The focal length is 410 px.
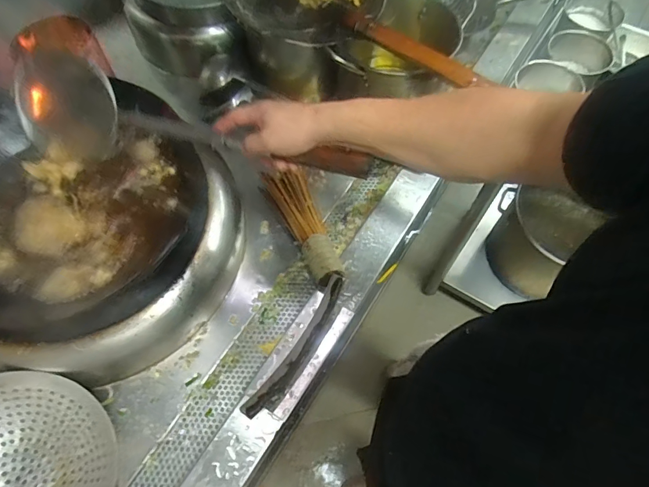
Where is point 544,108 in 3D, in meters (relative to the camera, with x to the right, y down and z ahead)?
(0.210, -0.128, 0.395)

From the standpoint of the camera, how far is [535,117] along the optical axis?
1.308 ft

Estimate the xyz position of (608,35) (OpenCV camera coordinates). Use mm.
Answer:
(574, -421, 836)

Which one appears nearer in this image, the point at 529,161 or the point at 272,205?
the point at 529,161

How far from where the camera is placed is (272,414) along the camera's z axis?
639 mm

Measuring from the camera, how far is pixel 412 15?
33.39 inches

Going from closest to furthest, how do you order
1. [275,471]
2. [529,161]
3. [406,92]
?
[529,161], [406,92], [275,471]

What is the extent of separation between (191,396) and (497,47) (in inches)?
39.88

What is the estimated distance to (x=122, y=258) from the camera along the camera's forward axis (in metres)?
0.637

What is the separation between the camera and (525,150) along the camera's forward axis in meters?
0.412

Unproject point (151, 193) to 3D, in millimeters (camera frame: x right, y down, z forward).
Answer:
(-288, -82, 687)

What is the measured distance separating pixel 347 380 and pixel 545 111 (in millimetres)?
1209

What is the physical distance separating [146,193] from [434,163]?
1.569ft

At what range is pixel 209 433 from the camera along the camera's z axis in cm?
66.3

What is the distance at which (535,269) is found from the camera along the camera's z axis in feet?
4.452

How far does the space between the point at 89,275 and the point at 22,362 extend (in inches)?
6.53

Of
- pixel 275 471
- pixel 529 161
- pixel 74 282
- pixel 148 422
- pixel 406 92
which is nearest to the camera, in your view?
pixel 529 161

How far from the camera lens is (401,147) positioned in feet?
1.511

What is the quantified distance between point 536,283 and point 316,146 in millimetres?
1153

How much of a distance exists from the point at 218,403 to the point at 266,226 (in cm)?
33.5

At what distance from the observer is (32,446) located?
2.070 feet

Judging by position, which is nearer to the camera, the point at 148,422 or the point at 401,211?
the point at 148,422
